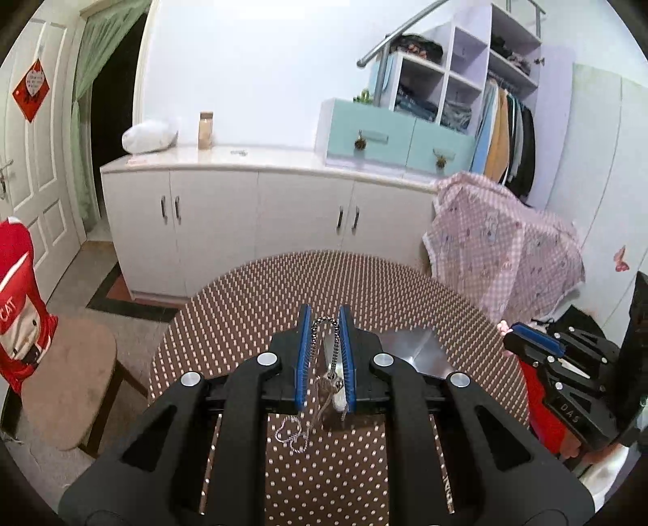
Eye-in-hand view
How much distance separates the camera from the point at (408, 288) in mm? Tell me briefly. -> Estimated at 465 mm.
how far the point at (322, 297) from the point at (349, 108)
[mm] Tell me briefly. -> Estimated: 814 mm.
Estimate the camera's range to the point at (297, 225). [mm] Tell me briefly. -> Around 1023 mm.
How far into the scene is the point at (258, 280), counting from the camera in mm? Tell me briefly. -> Looks like 421 mm.
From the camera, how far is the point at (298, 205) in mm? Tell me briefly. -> That's 981 mm.
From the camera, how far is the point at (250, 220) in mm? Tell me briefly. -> Close to 978 mm.
